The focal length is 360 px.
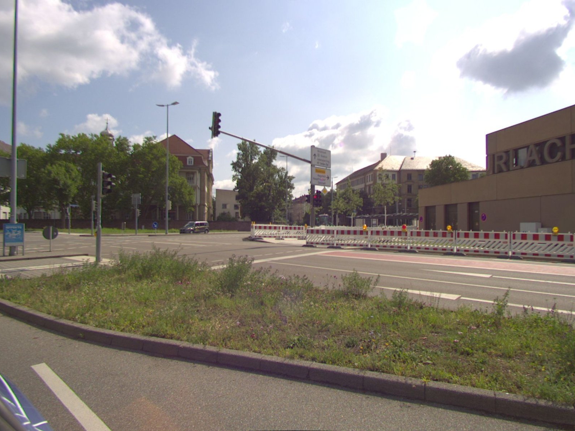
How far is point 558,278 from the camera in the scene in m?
8.80

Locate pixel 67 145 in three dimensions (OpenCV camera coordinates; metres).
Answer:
(-41.89, -12.91, 69.08)

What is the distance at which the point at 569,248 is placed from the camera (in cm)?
1773

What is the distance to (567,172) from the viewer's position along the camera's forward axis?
63.2 ft

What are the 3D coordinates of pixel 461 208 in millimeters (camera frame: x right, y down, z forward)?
(13723, -526, 28022)

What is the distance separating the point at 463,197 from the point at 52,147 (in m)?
72.9

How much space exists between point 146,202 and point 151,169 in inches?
272

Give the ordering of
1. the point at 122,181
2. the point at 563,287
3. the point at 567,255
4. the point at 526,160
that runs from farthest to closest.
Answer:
the point at 122,181, the point at 526,160, the point at 567,255, the point at 563,287

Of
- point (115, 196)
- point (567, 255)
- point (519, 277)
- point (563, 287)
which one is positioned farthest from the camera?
point (115, 196)

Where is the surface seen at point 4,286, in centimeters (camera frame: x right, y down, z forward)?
(-542, 132, 700)

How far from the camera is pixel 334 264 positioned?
39.0 ft

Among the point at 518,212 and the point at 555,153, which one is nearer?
the point at 555,153

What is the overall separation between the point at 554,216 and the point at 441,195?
1076cm

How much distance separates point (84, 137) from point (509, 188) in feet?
256

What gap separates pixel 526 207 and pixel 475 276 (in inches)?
644

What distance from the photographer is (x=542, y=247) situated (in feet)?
61.5

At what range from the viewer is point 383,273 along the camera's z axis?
984 centimetres

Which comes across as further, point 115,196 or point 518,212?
point 115,196

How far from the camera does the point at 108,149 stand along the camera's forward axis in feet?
231

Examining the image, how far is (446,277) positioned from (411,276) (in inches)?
34.6

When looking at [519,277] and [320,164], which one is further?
[320,164]

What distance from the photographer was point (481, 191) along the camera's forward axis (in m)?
25.8

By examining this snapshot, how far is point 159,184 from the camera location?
70.9m
